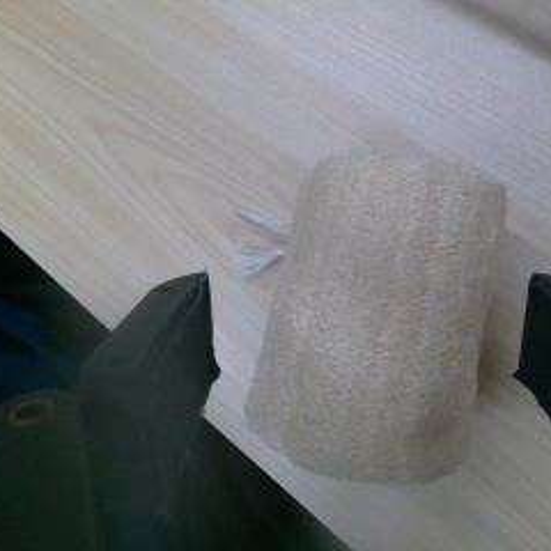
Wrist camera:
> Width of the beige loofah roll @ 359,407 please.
5.4 cm
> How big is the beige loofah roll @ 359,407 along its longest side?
7.8 cm
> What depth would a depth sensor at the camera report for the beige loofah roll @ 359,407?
11.8 cm
